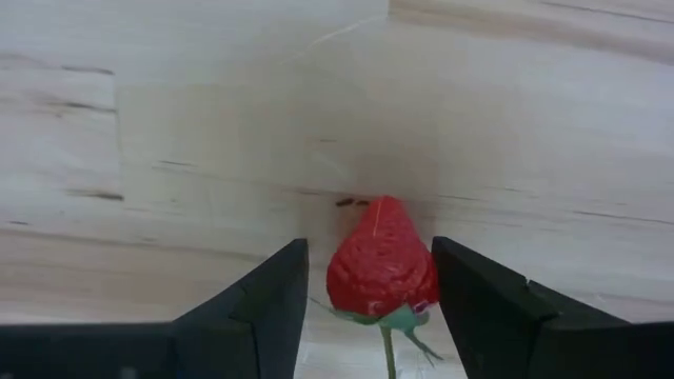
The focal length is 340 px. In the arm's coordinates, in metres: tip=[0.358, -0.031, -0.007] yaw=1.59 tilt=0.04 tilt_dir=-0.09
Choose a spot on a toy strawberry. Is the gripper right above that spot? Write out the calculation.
Toy strawberry: pixel (382, 274)
Spot straight below the gripper: (371, 250)
Error right in the picture ≈ 0.001 m
Error up in the picture ≈ 0.006 m, after correcting for the viewing angle (in raw pixels, the point is below the landing spot)
Picture right, in the arm's axes = (cos(yaw), sin(yaw)) = (cos(1.59), sin(1.59)) = (-0.019, 1.000)
Picture up, in the arm's axes = (-sin(yaw), cos(yaw)) = (-1.000, -0.019)
Move = error right × picture right + error up × picture up = 0.001 × (-0.019, 1.000) + 0.006 × (-1.000, -0.019) = (-0.006, 0.001) m
Target = tip + move = (0.358, -0.031) + (-0.006, 0.001) = (0.352, -0.030) m
Distance to move = √((-0.006)² + 0.001²) = 0.006 m
Lined up (within 0.02 m)? 0.006 < 0.02, so yes
